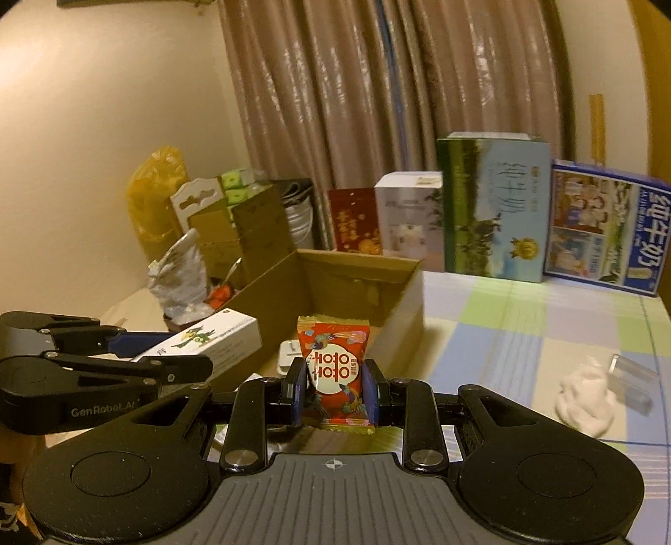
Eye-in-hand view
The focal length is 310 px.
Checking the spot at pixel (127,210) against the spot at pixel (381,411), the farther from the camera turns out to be the spot at pixel (127,210).
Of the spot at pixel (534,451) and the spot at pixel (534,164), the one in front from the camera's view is the spot at pixel (534,451).
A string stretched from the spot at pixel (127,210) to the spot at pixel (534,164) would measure 171.0 cm.
